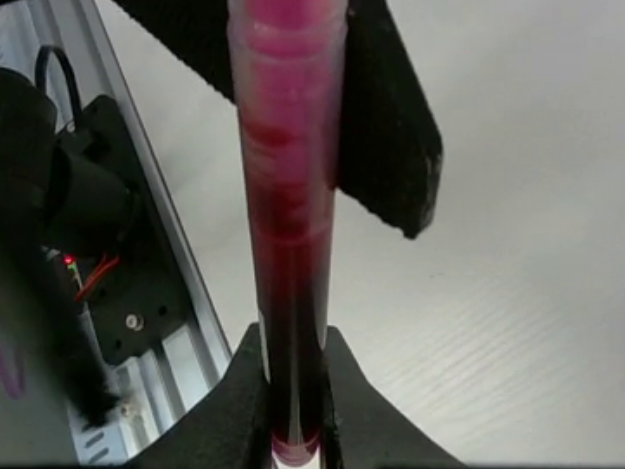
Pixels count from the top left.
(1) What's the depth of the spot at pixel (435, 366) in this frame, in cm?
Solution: 33.1 centimetres
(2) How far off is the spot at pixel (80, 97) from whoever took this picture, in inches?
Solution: 21.0 inches
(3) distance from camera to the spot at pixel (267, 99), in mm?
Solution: 74 millimetres
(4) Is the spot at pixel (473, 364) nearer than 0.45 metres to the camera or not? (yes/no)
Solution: yes
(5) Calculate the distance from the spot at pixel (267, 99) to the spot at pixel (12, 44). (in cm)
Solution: 61.4 centimetres
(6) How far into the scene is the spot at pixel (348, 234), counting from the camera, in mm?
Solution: 378 millimetres
